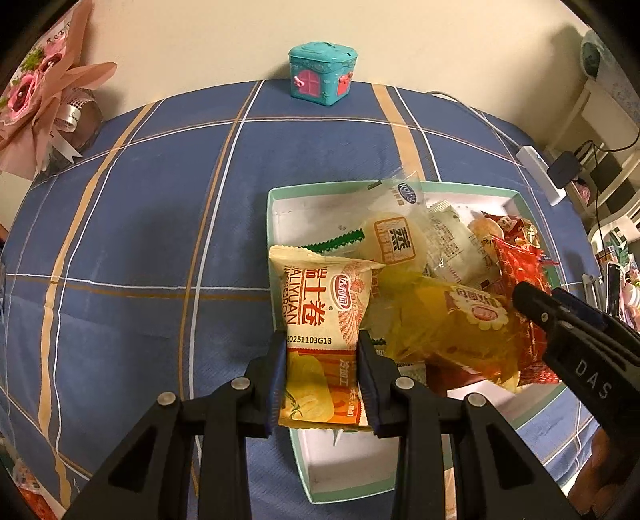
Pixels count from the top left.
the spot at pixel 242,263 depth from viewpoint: 0.191 m
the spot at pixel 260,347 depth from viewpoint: 0.167 m
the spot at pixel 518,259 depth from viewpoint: 0.143 m
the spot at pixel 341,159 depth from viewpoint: 0.239 m
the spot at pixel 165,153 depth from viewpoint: 0.240 m
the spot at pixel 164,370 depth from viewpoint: 0.153 m
